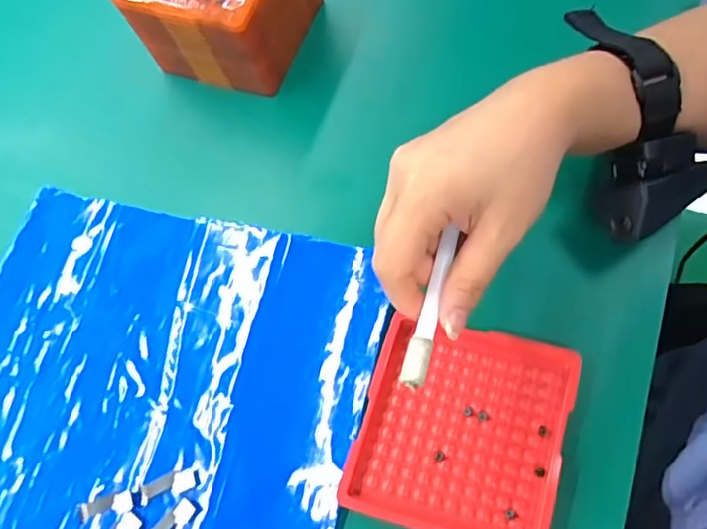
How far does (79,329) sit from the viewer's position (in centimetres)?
36.5

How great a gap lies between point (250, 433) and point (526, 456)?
0.141m

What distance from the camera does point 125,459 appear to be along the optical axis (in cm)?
33.5

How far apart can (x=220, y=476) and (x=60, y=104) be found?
0.886 ft

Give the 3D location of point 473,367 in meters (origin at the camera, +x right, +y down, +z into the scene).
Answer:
(0.064, 0.054, 0.311)

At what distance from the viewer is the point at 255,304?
1.150 ft

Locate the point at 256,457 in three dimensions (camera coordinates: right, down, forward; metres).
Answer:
(-0.046, 0.097, 0.322)

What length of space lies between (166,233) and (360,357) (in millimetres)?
142

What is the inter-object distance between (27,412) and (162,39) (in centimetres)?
22.2

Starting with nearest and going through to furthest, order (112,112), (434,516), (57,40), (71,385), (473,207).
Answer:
(473,207) → (434,516) → (71,385) → (112,112) → (57,40)

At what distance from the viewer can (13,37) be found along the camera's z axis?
0.473 m

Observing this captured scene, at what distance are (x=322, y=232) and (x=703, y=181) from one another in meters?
0.210

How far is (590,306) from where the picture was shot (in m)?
0.310

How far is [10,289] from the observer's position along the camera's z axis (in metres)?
0.381

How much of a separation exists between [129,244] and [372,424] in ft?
0.591

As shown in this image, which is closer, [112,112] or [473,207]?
[473,207]

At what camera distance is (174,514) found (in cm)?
31.8

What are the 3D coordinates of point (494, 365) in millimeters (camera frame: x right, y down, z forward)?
(75, 53, 308)

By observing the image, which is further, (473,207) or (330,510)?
(330,510)

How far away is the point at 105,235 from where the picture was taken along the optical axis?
0.383 meters

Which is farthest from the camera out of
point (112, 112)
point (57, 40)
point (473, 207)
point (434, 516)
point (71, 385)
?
point (57, 40)

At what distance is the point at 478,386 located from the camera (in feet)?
1.005

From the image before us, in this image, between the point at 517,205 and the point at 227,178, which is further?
the point at 227,178
